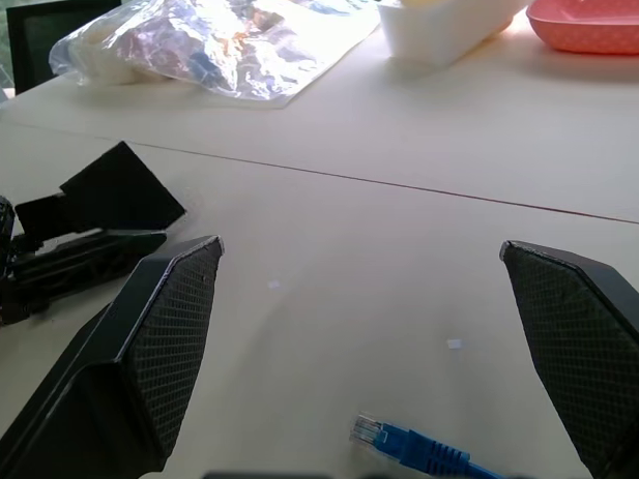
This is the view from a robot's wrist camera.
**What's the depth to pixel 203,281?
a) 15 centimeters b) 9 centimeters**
b

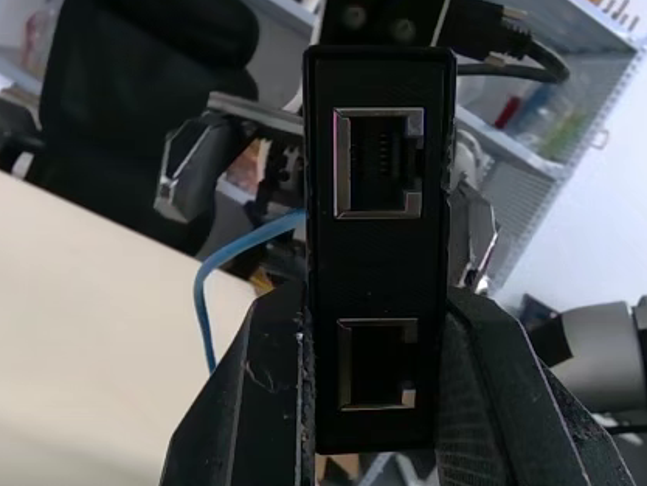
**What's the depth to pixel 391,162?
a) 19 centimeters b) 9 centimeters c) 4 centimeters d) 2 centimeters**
b

